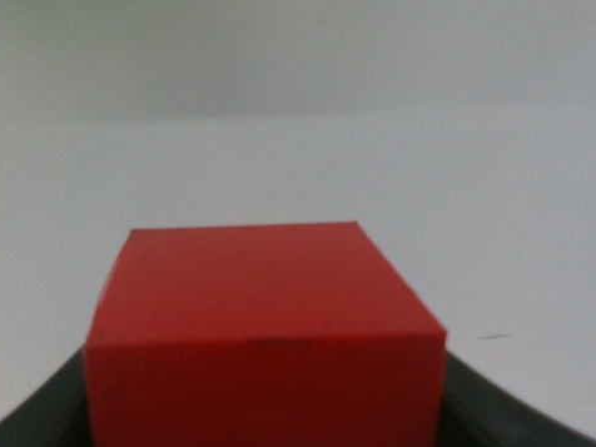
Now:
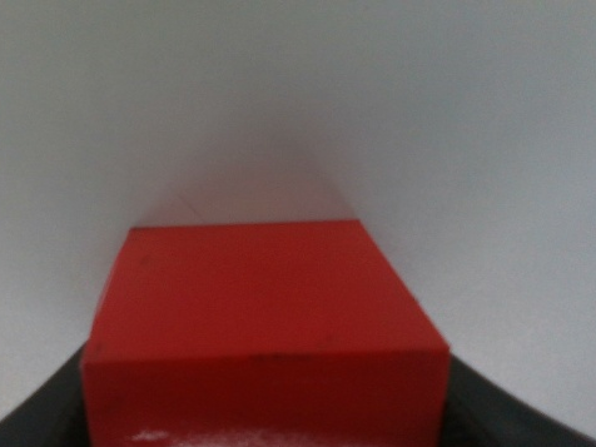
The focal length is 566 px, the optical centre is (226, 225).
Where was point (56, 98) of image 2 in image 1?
[395, 124]
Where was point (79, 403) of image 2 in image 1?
on the gripper
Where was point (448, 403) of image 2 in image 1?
on the gripper
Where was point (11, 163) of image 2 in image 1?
[362, 161]
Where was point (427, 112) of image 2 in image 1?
out of view
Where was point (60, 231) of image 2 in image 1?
[381, 202]
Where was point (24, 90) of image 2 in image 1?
[378, 120]
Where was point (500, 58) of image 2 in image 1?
out of view
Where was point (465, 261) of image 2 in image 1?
out of view
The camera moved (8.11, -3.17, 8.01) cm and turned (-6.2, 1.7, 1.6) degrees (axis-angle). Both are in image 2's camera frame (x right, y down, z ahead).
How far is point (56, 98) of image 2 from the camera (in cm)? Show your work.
In image 1: (395, 124)
Lens distortion: small
Without the rotation = (395, 124) rotated by (6.2, -1.7, -1.6) degrees = (377, 56)
Parallax in x = 377 - 56 = 321 px
Pixels from centre = 377 - 226 = 151 px
Depth = (focal length * move right - pixels from centre * move ahead) / parallax = (566 * 8.11 - 151 * 8.01) / 321 = (4590.26 - 1209.51) / 321 = 3380.75 / 321 = 10.5 cm
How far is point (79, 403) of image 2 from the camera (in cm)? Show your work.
In image 1: it moves with the camera, so can't triangulate
Depth ≈ 8.6 cm
